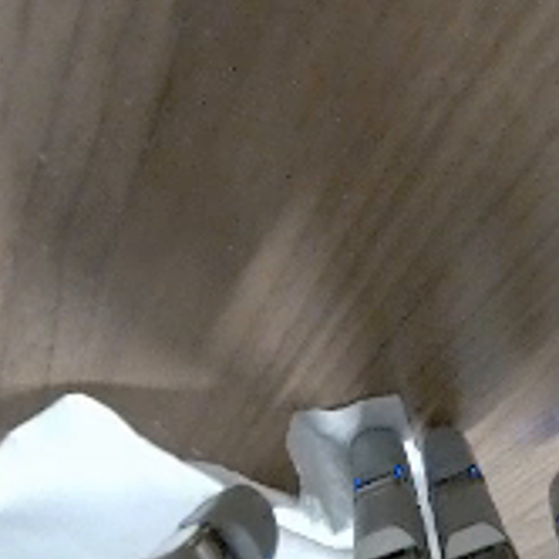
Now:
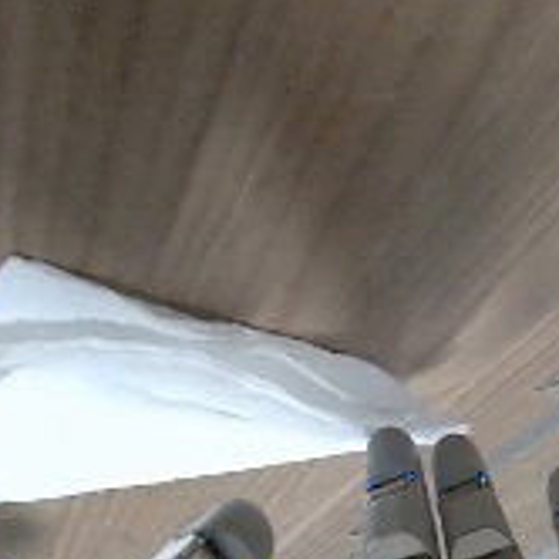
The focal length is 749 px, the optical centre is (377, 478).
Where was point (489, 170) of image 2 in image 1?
out of view
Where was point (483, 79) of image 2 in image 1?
out of view
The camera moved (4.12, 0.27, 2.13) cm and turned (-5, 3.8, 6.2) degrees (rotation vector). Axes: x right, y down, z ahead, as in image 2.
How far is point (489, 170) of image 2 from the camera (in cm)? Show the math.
Match in image 1: out of view, so can't triangulate
Depth by eye ≈ 16.1 cm
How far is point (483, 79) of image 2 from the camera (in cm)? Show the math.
Match in image 1: out of view, so can't triangulate
Depth by eye ≈ 13.5 cm
